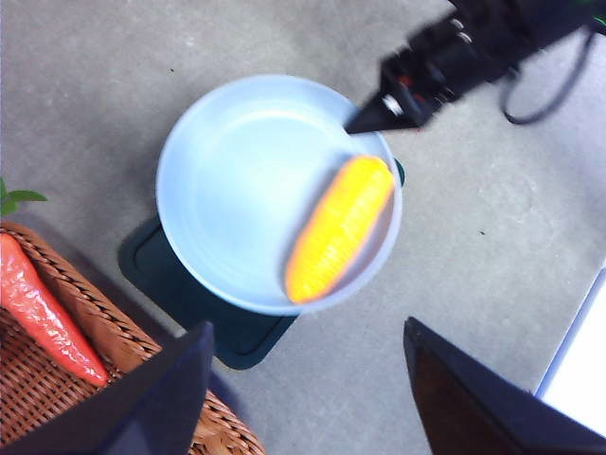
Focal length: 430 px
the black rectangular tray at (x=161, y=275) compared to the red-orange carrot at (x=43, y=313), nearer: The red-orange carrot
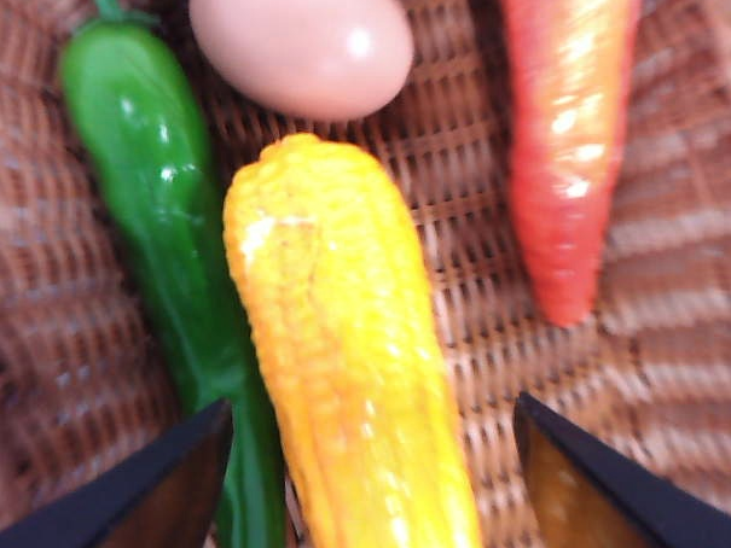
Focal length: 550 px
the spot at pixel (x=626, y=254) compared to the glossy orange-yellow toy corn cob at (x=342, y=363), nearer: The glossy orange-yellow toy corn cob at (x=342, y=363)
